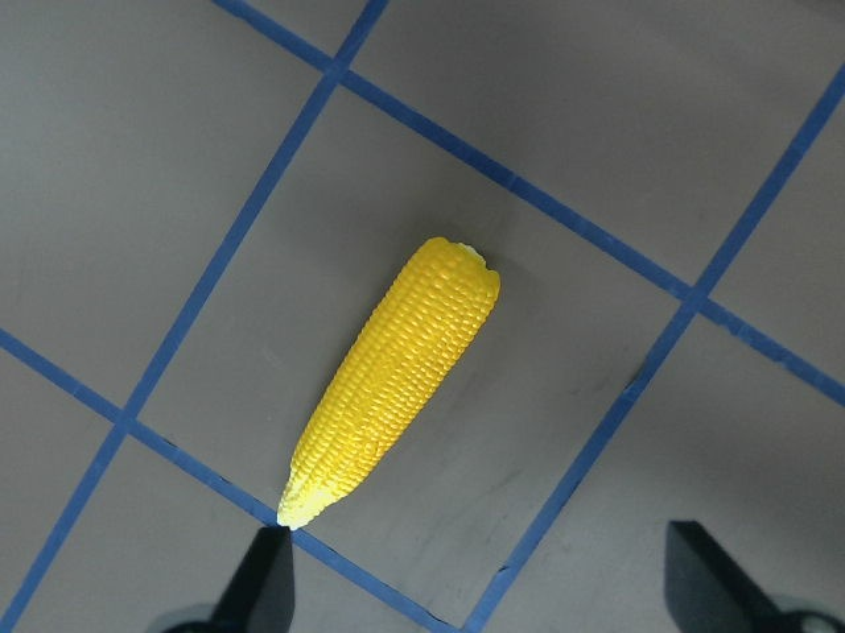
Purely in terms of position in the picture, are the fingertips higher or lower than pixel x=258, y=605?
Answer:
higher
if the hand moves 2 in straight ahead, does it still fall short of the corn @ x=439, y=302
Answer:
yes
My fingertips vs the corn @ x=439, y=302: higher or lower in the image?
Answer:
lower
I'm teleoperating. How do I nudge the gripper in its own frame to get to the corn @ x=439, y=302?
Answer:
0.2 in left, 2.0 in up, 5.9 in forward
